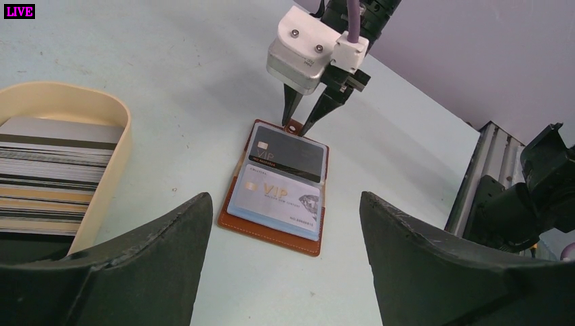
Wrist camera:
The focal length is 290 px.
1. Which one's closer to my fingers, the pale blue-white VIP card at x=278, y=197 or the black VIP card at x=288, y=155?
the pale blue-white VIP card
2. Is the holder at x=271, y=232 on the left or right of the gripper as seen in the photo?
left
